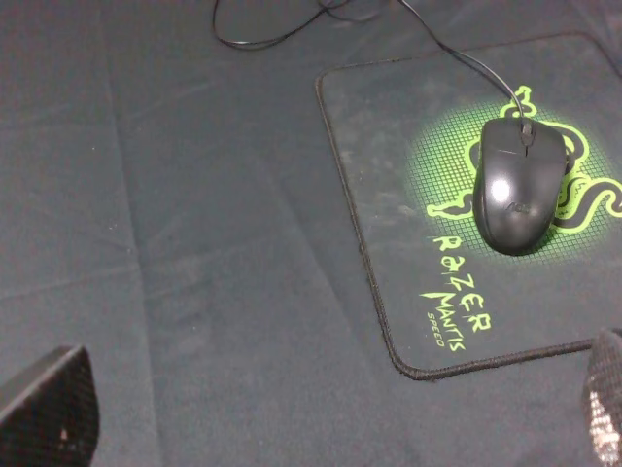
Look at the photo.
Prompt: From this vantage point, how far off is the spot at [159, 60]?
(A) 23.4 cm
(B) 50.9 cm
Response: B

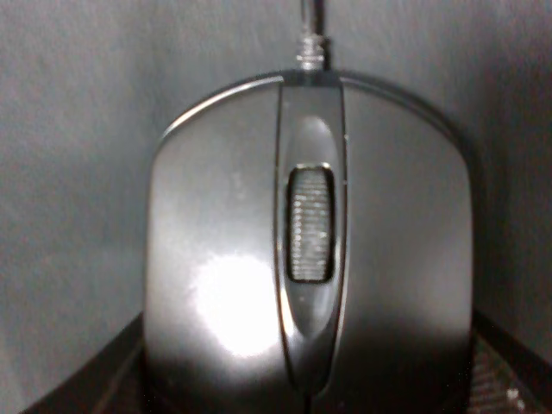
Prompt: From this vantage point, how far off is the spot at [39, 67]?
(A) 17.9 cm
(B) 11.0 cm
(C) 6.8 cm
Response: B

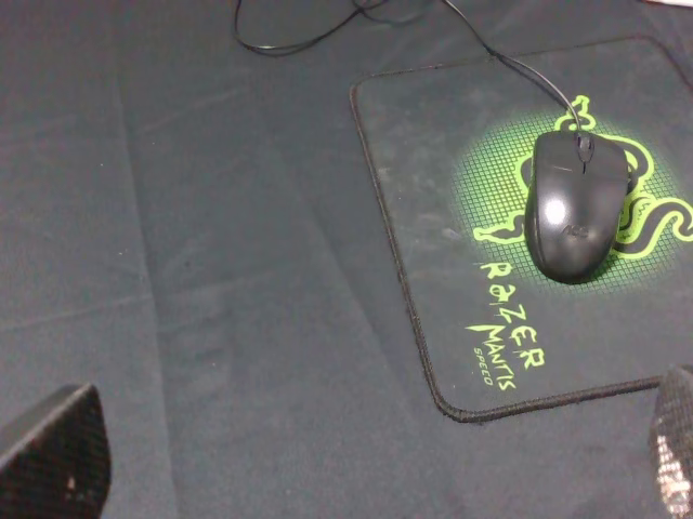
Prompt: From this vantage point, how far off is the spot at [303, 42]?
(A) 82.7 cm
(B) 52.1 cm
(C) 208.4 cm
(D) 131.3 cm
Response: B

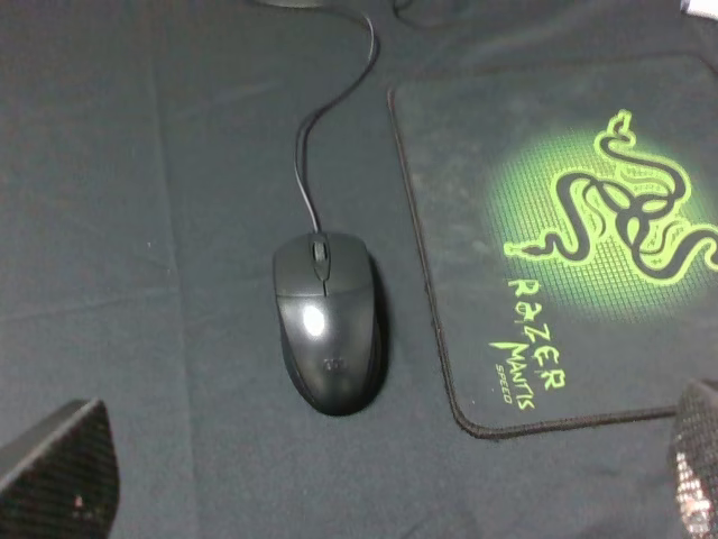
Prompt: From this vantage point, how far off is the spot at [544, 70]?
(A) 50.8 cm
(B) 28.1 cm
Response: A

